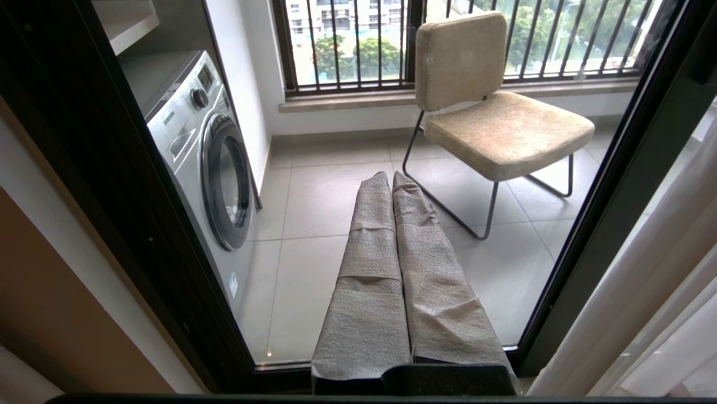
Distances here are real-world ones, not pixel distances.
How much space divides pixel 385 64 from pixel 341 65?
11.16 inches

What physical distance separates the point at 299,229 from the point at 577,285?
49.32 inches

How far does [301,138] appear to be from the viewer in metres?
2.406

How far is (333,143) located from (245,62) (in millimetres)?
760

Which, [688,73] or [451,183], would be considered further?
[451,183]

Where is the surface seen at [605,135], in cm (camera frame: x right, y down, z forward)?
(162.0, -48.7, 237.7)

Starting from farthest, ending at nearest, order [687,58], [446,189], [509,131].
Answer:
[446,189] > [509,131] > [687,58]

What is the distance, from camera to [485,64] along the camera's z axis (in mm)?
1851

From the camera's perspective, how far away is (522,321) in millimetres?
1384

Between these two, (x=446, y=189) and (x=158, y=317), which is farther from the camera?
(x=446, y=189)

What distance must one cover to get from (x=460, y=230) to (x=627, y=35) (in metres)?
1.741

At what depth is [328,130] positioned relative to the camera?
93.89 inches

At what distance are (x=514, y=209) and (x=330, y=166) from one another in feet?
3.478

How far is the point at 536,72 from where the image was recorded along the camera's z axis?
92.84 inches

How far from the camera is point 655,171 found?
641 mm

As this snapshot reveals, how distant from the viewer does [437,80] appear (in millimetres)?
1731

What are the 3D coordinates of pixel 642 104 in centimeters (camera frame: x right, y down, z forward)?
(45.9, -17.1, 58.1)

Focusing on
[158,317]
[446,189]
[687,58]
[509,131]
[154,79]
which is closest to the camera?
[687,58]

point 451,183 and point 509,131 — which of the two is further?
point 451,183

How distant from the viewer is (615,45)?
2.272 metres

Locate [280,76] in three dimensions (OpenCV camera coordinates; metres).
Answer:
(-0.474, -0.797, 2.172)

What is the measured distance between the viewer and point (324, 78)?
2336mm

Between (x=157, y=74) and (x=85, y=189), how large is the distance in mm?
657
